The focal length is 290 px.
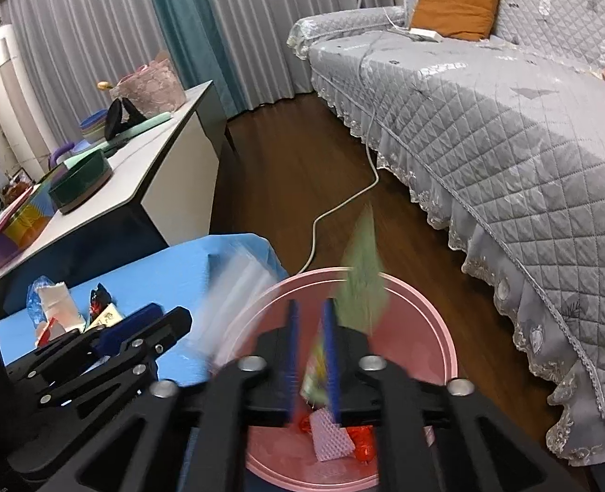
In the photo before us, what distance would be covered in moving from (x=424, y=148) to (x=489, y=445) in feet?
2.002

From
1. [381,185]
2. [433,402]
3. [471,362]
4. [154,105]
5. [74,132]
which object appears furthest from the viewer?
[74,132]

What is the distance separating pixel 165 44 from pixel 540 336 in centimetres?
239.3

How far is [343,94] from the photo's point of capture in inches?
38.46

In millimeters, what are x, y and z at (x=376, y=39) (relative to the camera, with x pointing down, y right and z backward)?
(-896, 316, -977)

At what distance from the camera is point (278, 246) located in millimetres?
829

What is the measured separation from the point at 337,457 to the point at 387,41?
1.221 meters

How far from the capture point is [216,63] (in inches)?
65.00

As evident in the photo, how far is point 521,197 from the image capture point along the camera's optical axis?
12.11 inches

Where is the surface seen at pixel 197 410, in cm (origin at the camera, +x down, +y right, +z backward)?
(4.5, -2.9, -6.5)

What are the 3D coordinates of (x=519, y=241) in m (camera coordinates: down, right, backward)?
(-0.005, 0.321, -0.336)

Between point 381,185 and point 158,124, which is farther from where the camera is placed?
point 381,185

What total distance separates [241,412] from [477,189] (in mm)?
491

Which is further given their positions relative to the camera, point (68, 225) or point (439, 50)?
point (439, 50)

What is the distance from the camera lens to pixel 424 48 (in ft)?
2.122

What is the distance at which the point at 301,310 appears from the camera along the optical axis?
361 millimetres

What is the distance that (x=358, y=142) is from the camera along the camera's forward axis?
118.5 cm

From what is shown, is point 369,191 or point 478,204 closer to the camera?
point 478,204

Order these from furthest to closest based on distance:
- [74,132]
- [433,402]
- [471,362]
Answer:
1. [74,132]
2. [471,362]
3. [433,402]

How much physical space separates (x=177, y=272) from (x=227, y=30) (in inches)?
77.40

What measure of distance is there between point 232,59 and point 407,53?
1559 millimetres

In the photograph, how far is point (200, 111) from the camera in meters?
0.837

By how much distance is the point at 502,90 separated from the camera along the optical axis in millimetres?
302
